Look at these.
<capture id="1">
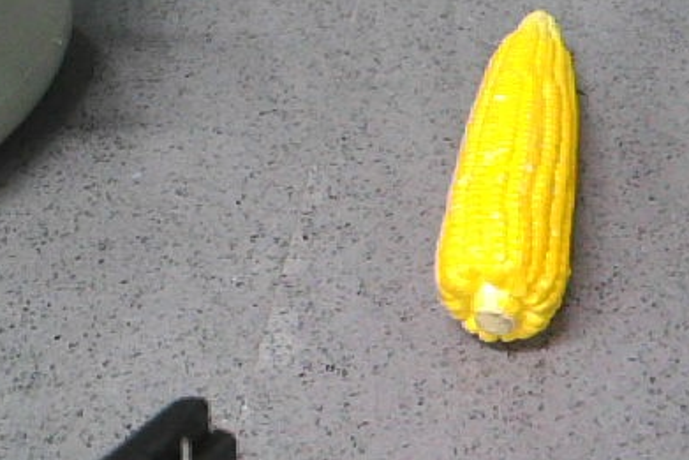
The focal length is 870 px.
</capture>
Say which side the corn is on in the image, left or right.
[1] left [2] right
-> [2]
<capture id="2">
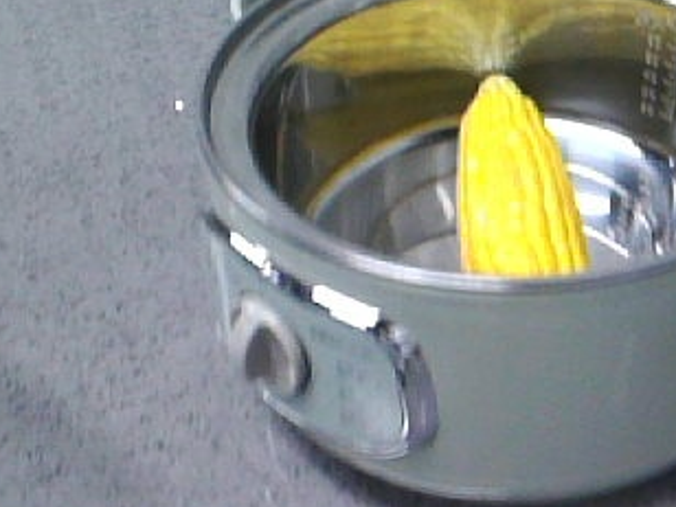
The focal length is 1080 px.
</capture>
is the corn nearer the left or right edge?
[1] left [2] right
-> [2]
